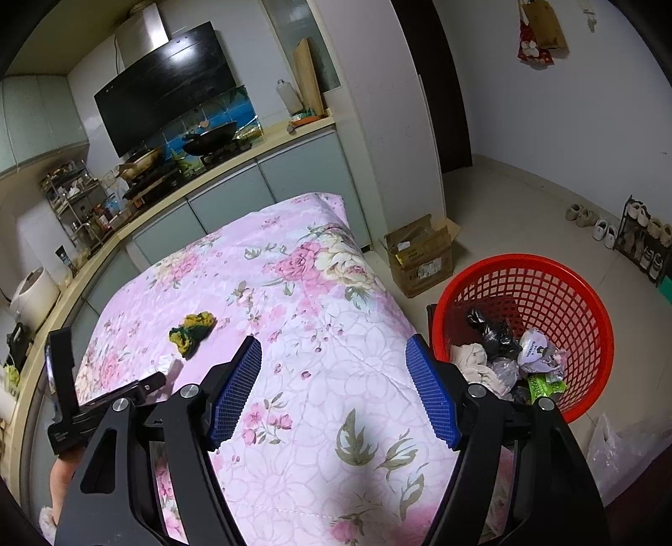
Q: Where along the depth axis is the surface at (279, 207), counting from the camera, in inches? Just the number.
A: 21.7
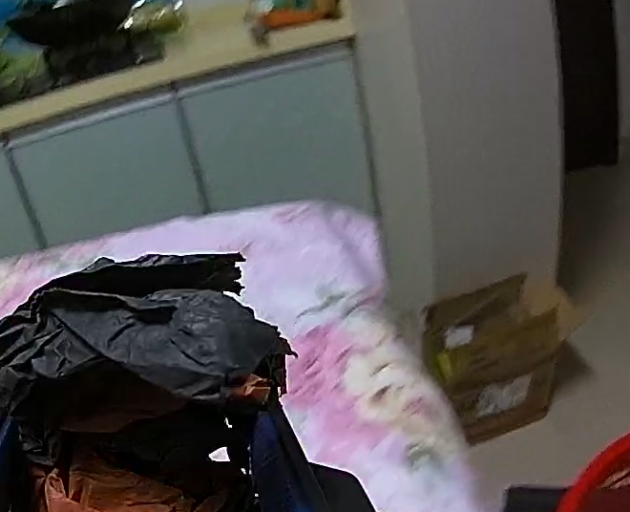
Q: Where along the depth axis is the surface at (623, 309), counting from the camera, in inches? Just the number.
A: 57.7
